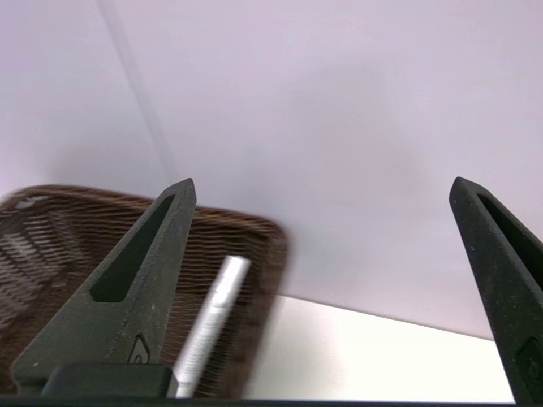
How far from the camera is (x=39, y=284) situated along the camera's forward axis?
38.6 cm

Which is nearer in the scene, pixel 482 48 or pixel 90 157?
pixel 482 48

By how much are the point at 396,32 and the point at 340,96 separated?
4.8cm

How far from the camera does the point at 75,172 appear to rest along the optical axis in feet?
1.238

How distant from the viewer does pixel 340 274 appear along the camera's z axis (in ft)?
1.078

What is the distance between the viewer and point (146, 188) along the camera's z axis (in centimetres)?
35.1

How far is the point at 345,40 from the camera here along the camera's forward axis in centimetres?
20.0

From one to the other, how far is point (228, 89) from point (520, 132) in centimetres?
17.8

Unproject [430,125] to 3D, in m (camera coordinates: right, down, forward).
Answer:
(0.094, -0.046, 0.212)

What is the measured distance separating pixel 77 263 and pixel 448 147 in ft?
1.287

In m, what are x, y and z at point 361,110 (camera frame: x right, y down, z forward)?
(0.055, -0.057, 0.222)

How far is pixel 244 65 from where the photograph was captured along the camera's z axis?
232 millimetres

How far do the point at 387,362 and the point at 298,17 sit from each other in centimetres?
27.5

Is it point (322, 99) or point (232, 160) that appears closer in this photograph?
point (322, 99)

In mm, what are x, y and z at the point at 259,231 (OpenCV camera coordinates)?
(-9, 22, 294)

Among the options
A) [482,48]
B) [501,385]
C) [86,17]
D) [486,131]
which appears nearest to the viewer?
[482,48]

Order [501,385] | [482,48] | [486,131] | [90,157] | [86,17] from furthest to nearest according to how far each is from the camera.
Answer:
[90,157]
[501,385]
[86,17]
[486,131]
[482,48]

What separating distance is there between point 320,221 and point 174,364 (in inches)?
7.02

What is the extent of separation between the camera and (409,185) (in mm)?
242

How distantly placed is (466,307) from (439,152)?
15.2 centimetres

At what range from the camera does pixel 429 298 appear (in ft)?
1.002

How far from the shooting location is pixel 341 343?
1.073 ft

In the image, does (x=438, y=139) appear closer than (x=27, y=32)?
Yes
